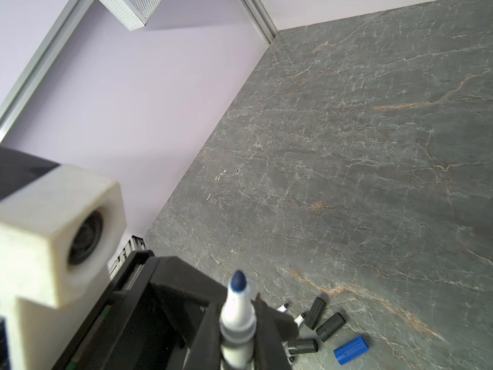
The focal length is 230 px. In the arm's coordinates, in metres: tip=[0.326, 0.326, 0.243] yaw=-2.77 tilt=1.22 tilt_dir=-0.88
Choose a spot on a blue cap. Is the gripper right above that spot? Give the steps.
Blue cap: pixel (355, 348)
Going straight down, the gripper lands at: (373, 342)
Error right in the image ≈ -0.016 m
Error up in the image ≈ -0.005 m
Image right, in the arm's axes = (cos(yaw), sin(yaw)) = (cos(-2.77), sin(-2.77)) = (-0.932, -0.363)
Image up, in the arm's axes = (-sin(yaw), cos(yaw)) = (0.363, -0.932)
Move = error right · image right + error up · image up = -0.016 · (-0.932, -0.363) + (-0.005) · (0.363, -0.932) = (0.013, 0.010) m
Target = tip + move = (0.326, 0.326) + (0.013, 0.010) = (0.339, 0.336) m
Length of the move = √(0.013² + 0.010²) = 0.016 m
Lined up (within 0.02 m)? 0.016 < 0.02, so yes
